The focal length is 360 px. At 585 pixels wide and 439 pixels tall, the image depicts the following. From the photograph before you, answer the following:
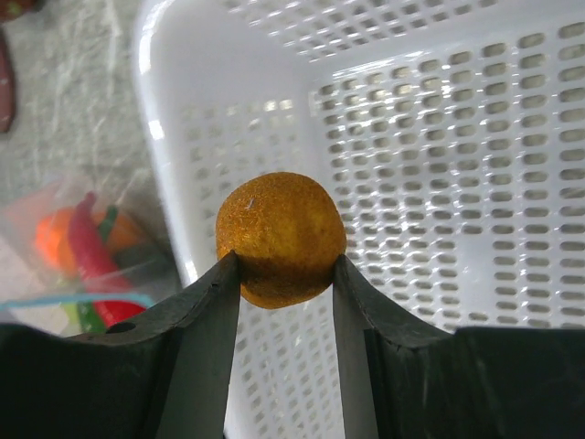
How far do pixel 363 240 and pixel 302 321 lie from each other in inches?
2.79

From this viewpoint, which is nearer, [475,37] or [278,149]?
[475,37]

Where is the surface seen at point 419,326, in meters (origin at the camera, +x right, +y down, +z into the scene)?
(0.025, 0.023, 0.076)

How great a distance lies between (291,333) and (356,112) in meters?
0.151

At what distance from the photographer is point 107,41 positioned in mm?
334

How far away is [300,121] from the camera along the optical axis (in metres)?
0.237

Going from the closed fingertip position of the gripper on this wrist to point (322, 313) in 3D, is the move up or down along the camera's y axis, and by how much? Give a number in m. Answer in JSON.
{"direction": "down", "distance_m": 0.052}

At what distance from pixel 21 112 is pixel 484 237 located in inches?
21.69

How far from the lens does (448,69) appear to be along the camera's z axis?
19.3 cm

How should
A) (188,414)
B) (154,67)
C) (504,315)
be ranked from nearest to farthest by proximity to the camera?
(188,414) → (154,67) → (504,315)

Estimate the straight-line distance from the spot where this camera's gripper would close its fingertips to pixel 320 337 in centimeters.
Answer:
13.6

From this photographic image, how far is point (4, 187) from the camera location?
556 millimetres

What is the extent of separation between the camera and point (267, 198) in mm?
138

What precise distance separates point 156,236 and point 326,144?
0.755 feet

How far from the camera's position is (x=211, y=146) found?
194mm

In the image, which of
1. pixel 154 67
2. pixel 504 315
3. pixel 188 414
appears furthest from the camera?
pixel 504 315

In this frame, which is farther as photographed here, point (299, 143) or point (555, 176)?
point (299, 143)

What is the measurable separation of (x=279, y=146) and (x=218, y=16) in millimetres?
84

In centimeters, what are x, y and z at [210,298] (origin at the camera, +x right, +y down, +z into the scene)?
(-2.4, 2.2, 9.6)

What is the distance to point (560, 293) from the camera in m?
0.194

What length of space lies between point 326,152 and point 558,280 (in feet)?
0.504

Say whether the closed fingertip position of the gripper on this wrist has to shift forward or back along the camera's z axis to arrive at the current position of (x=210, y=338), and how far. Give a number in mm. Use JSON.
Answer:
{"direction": "back", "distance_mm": 60}

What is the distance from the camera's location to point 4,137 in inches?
19.93

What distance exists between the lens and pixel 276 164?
0.742 feet

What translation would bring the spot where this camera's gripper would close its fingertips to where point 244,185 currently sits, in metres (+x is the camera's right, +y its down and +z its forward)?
(-0.018, -0.032, 0.002)

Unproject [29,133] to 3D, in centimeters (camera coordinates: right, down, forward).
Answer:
(-35.2, -11.0, 46.3)

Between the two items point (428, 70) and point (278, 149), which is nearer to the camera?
point (428, 70)
